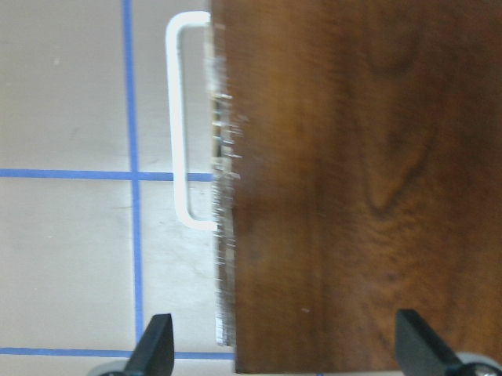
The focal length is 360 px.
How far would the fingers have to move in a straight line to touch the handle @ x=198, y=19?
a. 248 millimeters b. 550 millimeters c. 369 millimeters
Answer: c
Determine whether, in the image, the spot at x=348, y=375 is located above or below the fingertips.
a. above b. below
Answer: b
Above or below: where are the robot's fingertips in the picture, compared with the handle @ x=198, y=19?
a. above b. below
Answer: b
